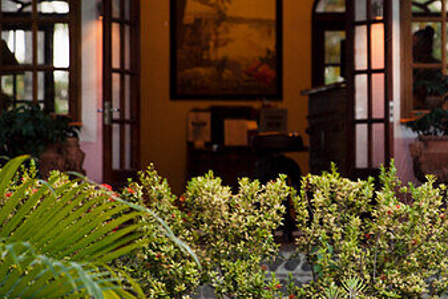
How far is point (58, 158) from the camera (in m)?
11.73
